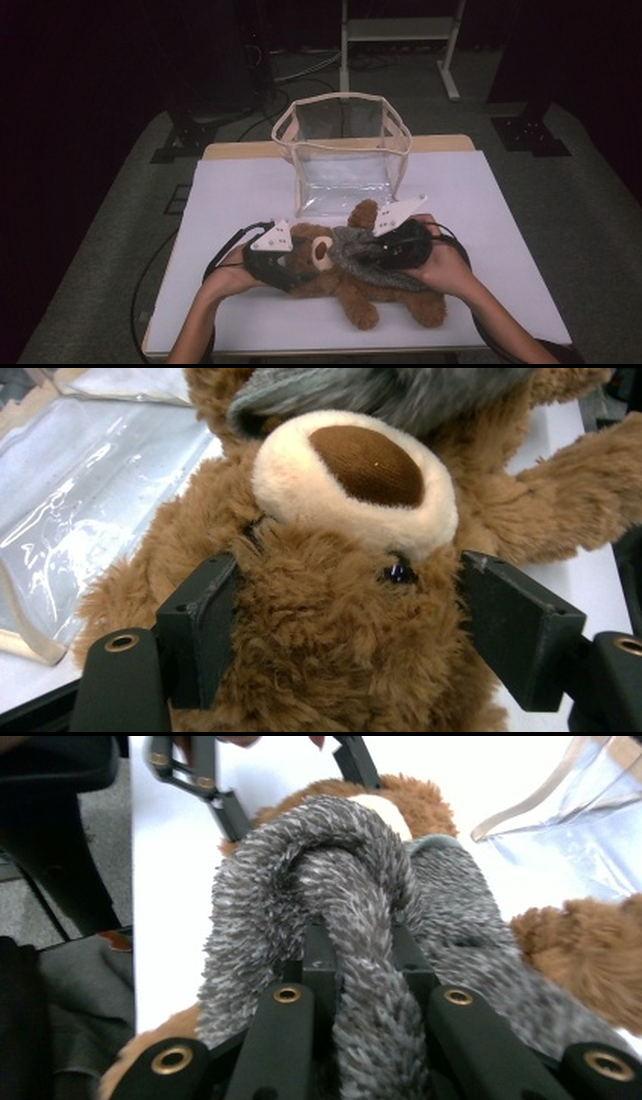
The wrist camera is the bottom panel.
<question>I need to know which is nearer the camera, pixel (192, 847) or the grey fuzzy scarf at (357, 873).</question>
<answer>The grey fuzzy scarf at (357, 873).</answer>
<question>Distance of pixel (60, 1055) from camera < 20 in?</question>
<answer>Yes.</answer>
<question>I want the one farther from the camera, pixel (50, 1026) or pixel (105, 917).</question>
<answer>Pixel (105, 917).</answer>
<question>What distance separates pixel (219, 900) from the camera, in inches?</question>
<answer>4 in.</answer>
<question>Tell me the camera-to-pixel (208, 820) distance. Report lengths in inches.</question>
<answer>12 in.</answer>
